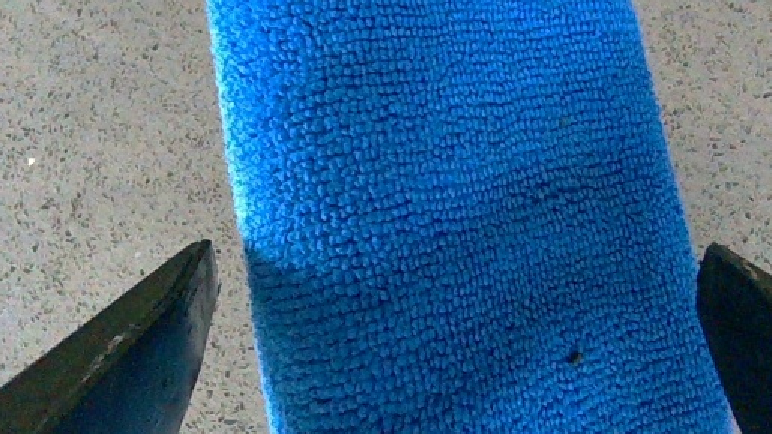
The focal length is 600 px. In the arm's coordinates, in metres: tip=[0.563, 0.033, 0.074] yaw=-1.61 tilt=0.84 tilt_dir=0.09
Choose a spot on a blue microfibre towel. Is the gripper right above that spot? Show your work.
Blue microfibre towel: pixel (472, 263)
Going straight down, the gripper lands at: (448, 267)
Gap right in the picture ≈ 0.004 m
Gap up in the picture ≈ 0.000 m
Picture right, in the arm's axes = (cos(yaw), sin(yaw)) = (cos(-1.61), sin(-1.61)) = (-0.039, -0.999)
Picture up, in the arm's axes = (-sin(yaw), cos(yaw)) = (0.999, -0.039)
Move = gap right · picture right + gap up · picture up = 0.004 · (-0.039, -0.999) + 0.000 · (0.999, -0.039) = (0.000, -0.004) m
Goal = tip + move = (0.563, 0.033) + (0.000, -0.004) = (0.563, 0.029) m
Length of the move = √(0.000² + (-0.004)²) = 0.004 m
Lined up (within 0.02 m)? 0.004 < 0.02, so yes
